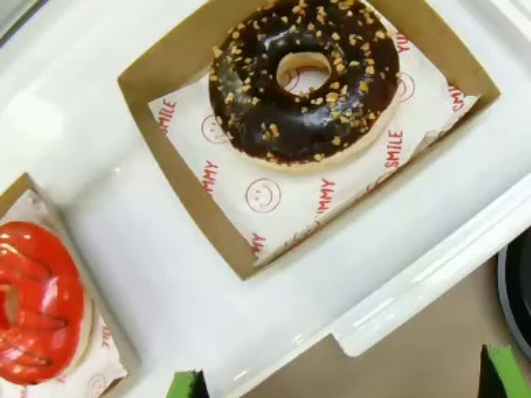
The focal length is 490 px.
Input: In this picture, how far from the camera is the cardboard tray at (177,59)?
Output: 0.247 m
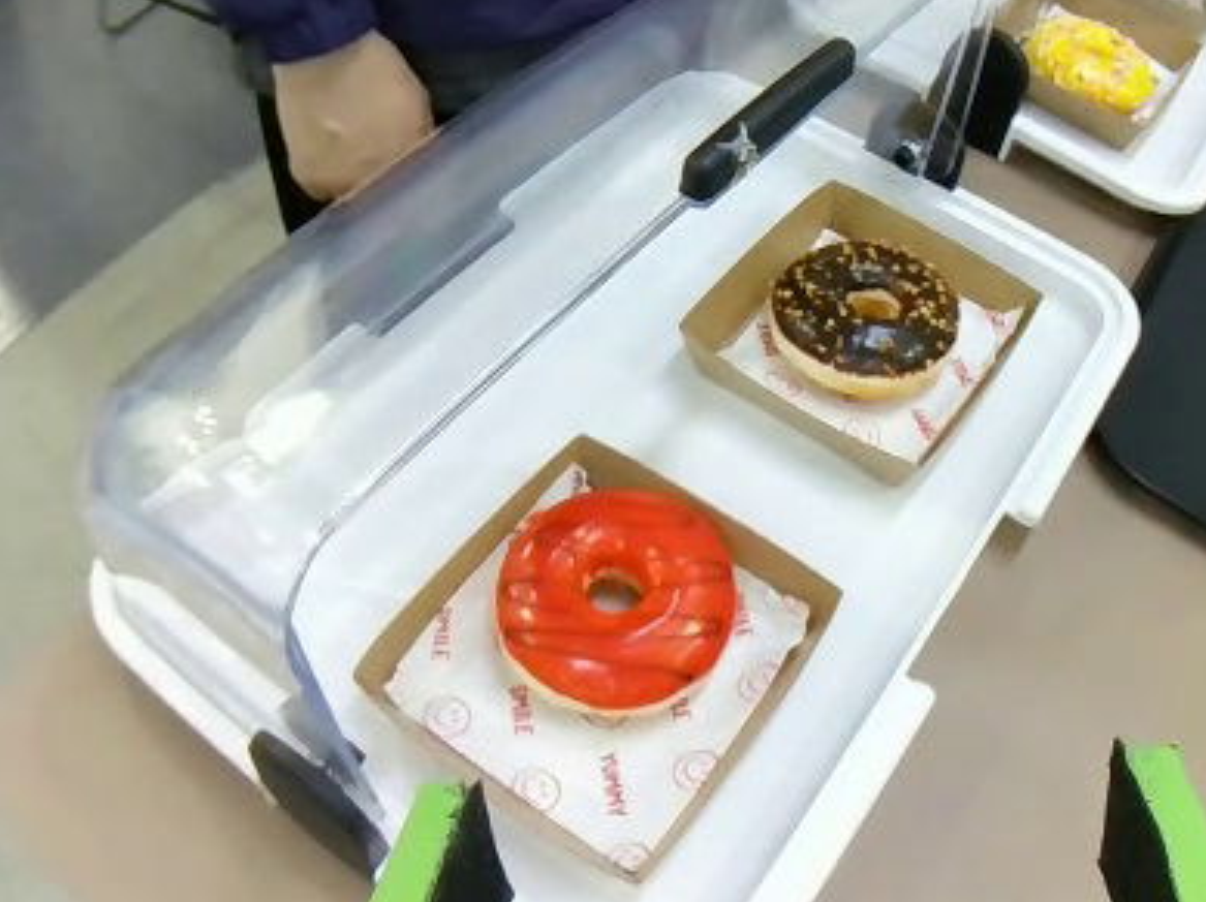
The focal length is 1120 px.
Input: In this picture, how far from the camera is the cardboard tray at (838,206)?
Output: 0.587 m
